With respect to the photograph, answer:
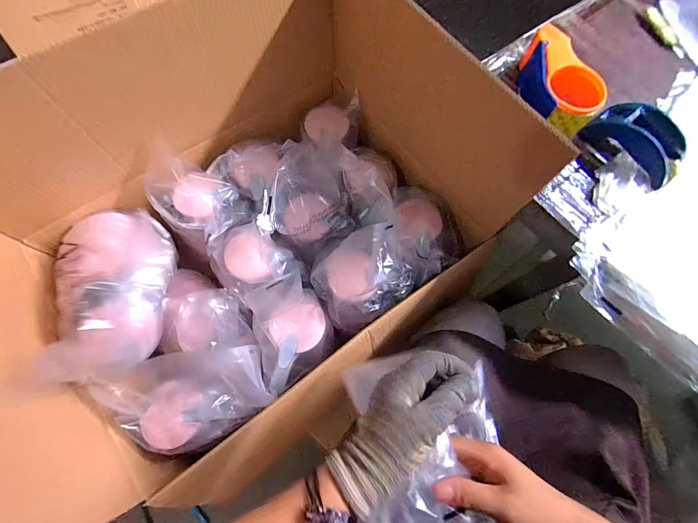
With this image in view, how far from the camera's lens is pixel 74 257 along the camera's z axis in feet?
1.616

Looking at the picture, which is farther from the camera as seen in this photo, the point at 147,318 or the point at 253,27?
the point at 253,27

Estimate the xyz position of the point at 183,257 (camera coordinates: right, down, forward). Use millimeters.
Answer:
(-321, -8, 659)

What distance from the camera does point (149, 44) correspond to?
45.2cm

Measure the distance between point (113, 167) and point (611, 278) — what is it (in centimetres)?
73.6

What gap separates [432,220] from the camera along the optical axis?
58.3 cm

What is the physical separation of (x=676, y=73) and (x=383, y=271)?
1.884ft

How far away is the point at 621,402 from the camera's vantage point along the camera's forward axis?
1.487 ft

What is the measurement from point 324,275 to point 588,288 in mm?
374

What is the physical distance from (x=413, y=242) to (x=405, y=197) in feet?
0.313

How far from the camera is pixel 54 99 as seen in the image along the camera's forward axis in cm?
43.2

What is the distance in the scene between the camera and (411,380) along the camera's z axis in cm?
29.5

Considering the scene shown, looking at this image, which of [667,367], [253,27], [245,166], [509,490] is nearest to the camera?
[509,490]

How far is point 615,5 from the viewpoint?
601 millimetres

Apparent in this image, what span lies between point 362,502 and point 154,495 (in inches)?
13.42

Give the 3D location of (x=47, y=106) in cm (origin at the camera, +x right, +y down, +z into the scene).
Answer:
(-38.3, -19.7, 43.3)

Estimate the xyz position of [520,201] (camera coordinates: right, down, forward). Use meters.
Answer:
(0.245, -0.086, 0.487)

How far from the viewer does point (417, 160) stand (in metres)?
0.636

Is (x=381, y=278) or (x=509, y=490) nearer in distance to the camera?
(x=509, y=490)

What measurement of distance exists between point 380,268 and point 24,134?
0.497m

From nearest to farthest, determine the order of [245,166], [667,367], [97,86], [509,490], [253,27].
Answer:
[509,490]
[667,367]
[97,86]
[253,27]
[245,166]

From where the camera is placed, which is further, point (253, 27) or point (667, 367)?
point (253, 27)

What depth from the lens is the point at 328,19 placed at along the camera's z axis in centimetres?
57.2
